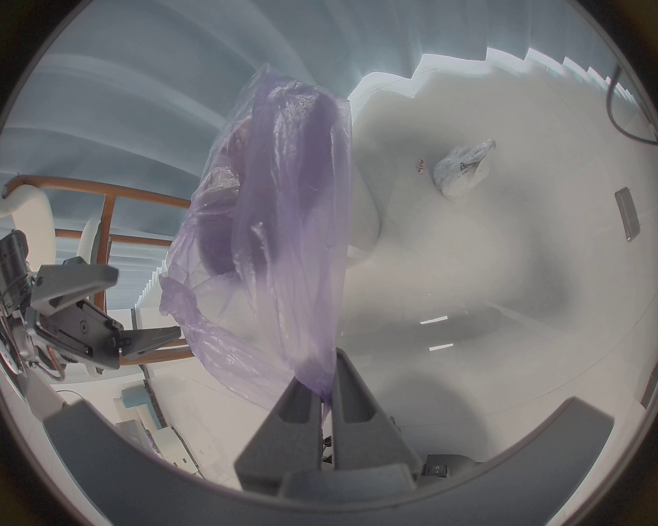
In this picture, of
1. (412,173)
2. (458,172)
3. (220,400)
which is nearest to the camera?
(458,172)

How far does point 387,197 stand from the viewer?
32.6cm

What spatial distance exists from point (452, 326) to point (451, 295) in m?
0.05

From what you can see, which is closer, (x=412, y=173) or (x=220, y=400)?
(x=412, y=173)

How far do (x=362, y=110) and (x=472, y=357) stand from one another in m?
0.59

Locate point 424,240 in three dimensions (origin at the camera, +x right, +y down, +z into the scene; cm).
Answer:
(16.3, -3.8, 27.6)

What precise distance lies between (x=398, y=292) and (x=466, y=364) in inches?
6.81

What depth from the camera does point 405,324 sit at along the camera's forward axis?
0.895ft

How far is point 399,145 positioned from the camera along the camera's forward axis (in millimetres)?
320

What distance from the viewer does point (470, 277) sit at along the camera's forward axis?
0.779ft

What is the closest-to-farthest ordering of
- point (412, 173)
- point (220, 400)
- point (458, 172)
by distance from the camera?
point (458, 172), point (412, 173), point (220, 400)

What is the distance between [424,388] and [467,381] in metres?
0.08

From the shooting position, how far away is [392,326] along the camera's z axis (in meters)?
0.28

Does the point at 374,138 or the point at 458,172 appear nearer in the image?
the point at 458,172

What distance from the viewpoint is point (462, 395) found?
0.696ft

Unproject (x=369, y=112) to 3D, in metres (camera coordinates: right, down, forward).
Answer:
(0.105, -0.379, 0.357)

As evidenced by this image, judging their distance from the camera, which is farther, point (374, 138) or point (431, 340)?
point (374, 138)

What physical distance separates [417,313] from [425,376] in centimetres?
11.4

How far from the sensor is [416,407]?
240mm

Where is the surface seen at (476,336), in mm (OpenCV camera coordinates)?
(241, 119, 221)

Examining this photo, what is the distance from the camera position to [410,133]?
30.8 cm

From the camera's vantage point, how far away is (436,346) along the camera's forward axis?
0.811 feet

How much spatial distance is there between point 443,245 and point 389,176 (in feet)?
0.57
